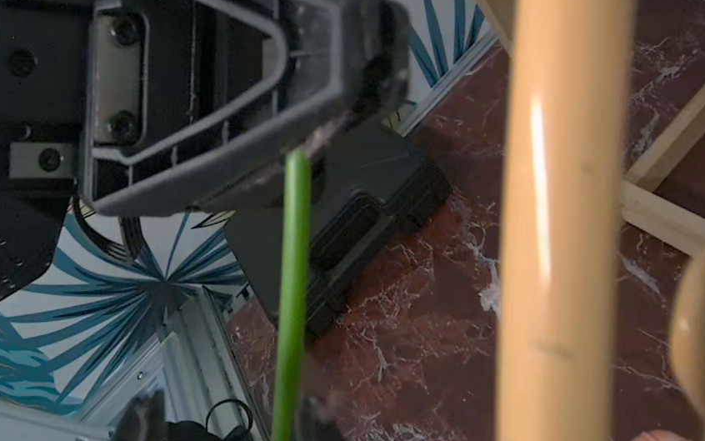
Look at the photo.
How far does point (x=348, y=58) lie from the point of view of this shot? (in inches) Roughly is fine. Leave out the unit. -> 3
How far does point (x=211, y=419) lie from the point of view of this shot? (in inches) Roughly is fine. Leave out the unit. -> 26
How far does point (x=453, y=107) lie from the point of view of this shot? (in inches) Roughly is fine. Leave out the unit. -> 28
